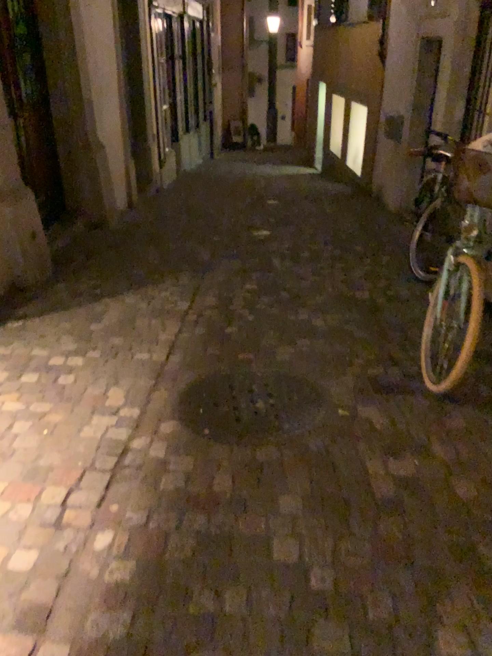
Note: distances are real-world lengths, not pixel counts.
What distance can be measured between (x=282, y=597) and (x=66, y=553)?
2.19 feet

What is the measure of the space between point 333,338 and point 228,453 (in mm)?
1260

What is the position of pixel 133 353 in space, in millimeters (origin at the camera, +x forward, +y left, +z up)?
(3016, 612, -180)

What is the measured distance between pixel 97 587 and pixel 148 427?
2.69 ft

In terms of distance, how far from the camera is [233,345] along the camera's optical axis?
10.2 feet

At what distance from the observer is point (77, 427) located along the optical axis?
7.57 ft

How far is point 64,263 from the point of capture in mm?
4602

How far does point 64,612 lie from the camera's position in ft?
4.88

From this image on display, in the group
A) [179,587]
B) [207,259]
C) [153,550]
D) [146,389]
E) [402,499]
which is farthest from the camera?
[207,259]

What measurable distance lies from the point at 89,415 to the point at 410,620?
59.9 inches

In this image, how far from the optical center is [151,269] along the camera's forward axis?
4477 mm

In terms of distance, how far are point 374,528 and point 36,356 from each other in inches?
78.5

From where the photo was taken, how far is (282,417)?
241 centimetres

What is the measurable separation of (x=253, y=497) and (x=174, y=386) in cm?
91

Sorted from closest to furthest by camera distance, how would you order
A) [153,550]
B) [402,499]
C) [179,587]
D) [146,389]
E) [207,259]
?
[179,587], [153,550], [402,499], [146,389], [207,259]

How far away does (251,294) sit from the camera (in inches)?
154

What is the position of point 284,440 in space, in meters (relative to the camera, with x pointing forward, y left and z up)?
(2.23, -0.16, -0.49)

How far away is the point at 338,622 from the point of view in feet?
4.69

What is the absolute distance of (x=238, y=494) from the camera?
1922mm

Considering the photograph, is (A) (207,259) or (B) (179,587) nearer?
(B) (179,587)

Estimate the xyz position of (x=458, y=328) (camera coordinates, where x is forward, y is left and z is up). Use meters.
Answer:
(2.73, -1.06, -0.04)

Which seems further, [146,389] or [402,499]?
[146,389]
